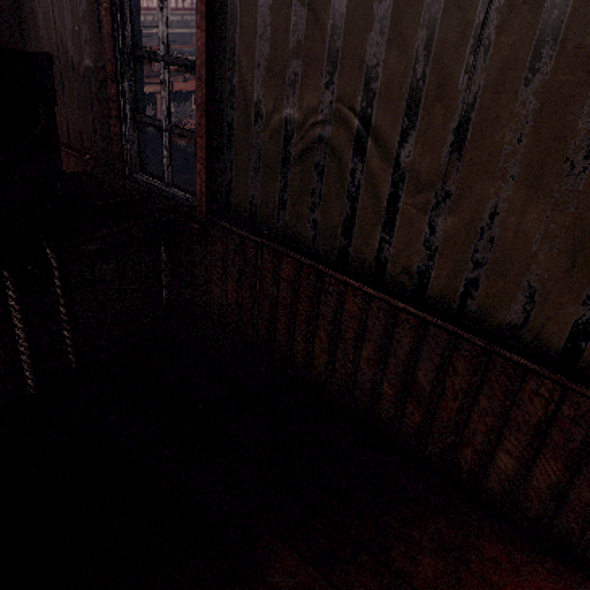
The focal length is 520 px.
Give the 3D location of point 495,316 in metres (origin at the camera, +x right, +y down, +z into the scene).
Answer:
(0.85, 0.08, 2.35)

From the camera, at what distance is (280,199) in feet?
9.57

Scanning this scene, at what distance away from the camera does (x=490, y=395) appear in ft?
8.08

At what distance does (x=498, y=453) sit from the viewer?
255cm

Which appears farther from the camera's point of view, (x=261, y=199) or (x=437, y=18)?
(x=261, y=199)

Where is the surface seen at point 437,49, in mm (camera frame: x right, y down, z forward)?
(549, -978, 2090)

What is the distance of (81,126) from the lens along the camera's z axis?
159 inches

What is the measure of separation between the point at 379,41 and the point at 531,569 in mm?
2383

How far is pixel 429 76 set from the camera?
2.15m

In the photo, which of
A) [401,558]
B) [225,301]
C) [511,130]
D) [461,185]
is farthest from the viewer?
[225,301]

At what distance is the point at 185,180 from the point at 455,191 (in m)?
19.3

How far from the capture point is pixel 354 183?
2561 millimetres

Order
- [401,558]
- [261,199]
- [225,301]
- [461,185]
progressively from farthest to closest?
[225,301]
[261,199]
[401,558]
[461,185]

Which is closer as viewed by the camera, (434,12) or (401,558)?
(434,12)

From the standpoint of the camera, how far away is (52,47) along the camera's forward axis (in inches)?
154

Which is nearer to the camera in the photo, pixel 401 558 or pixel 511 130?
pixel 511 130

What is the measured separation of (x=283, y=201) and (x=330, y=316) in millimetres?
695

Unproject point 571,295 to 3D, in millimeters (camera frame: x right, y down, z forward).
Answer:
(1047, -7, 2121)

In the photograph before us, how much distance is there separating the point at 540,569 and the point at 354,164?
78.4 inches

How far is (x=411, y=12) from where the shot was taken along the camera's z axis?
2097 mm

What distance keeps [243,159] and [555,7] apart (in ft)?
5.50

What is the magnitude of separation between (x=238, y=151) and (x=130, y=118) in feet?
3.70

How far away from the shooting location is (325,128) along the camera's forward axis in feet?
8.37
